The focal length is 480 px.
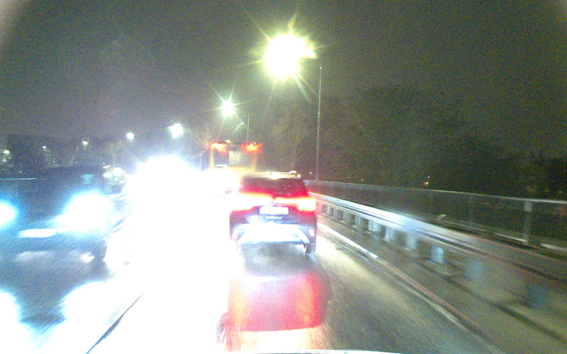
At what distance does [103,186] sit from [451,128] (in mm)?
29942

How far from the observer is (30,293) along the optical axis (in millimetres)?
8180

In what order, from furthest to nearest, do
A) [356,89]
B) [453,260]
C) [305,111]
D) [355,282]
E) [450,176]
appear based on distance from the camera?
[356,89]
[305,111]
[450,176]
[453,260]
[355,282]

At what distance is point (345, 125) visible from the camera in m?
37.7

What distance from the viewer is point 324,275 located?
7838 mm

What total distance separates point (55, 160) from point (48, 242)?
1.38 m

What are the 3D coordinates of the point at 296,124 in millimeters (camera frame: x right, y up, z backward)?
(665, 3904, -39204)

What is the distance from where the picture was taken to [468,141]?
33509 millimetres

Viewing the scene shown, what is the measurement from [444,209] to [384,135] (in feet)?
61.1

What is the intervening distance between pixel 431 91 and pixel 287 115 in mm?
11362

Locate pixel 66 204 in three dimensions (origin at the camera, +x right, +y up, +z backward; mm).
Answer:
(-3965, -511, -8513)

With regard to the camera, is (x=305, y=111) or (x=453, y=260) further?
(x=305, y=111)

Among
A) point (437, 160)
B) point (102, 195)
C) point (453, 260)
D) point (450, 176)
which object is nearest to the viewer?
point (453, 260)

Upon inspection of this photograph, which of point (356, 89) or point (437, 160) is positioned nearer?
point (437, 160)

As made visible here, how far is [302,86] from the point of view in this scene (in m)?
38.3

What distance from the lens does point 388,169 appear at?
96.5 ft

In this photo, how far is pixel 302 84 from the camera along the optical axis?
38.4 m

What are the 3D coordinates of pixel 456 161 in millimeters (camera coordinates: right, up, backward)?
(10746, 764, -30428)

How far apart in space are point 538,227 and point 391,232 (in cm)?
294

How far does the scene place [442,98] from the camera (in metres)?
33.2

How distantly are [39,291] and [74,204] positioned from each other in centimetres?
153

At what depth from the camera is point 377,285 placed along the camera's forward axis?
6.66m

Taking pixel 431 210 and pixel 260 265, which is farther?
pixel 431 210
